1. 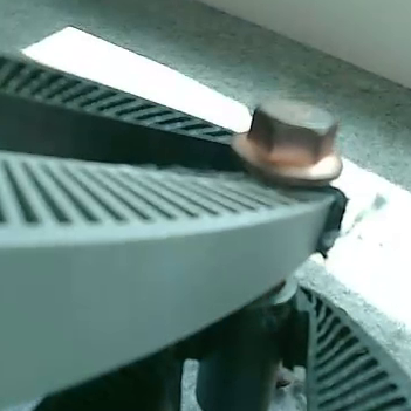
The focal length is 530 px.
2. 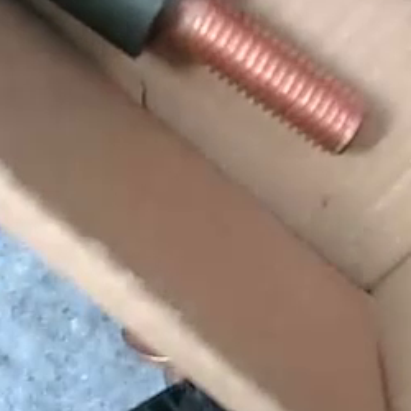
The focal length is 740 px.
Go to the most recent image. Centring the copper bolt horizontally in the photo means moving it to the left.
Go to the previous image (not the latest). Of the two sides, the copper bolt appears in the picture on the right.
